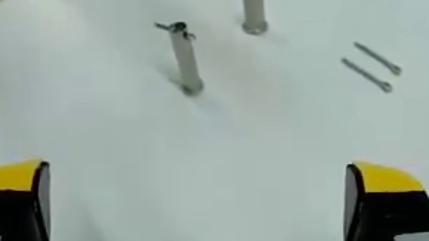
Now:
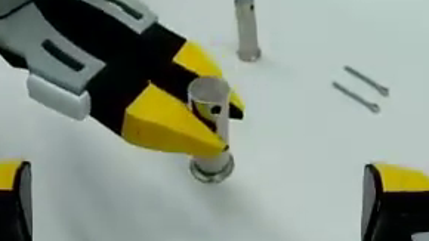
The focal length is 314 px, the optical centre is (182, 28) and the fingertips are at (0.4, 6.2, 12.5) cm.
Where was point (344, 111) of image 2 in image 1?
[354, 89]
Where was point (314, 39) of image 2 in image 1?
[322, 13]
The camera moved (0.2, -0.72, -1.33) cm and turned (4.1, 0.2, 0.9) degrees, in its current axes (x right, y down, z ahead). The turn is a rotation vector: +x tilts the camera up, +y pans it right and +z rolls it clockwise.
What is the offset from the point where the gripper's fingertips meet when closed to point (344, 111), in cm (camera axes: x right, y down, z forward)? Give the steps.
In image 1: (354, 89)
Lens distortion: significant, but it mostly cancels in the depth
With the camera's turn undone = (354, 89) rotated by (-4.1, -0.2, -0.9) degrees = (357, 110)
Parallax in x = 357 - 344 = 13 px
Pixels from centre = 357 - 182 = 175 px
Depth = (focal length * move right - pixels from centre * move ahead) / parallax = (314 * 0.2 - 175 * (-1.33)) / 13 = (62.8 - (-232.75)) / 13 = 295.55 / 13 = 22.7 cm
Right of the camera ~ 13.2 cm
Down from the camera ~ 6.8 cm
Offset = (right, down, depth) - fingertips = (13.2, 6.8, 22.7) - (0.4, 6.2, 12.5) = (12.8, 0.6, 10.2) cm
Between the fingers? no
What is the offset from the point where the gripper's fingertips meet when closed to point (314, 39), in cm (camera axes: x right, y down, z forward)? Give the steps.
In image 1: (322, 13)
Lens distortion: too large to triangulate
Depth by eye ~ 32.0 cm
Right of the camera ~ 14.3 cm
Down from the camera ~ 1.1 cm
Offset = (right, down, depth) - fingertips = (14.3, 1.1, 32.0) - (0.4, 6.2, 12.5) = (13.9, -5.1, 19.5) cm
Between the fingers? no
